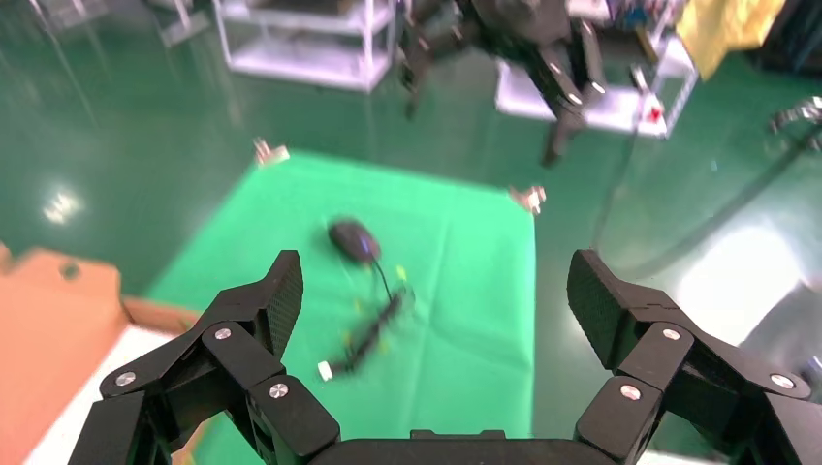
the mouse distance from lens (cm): 66
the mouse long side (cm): 9
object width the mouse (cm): 5
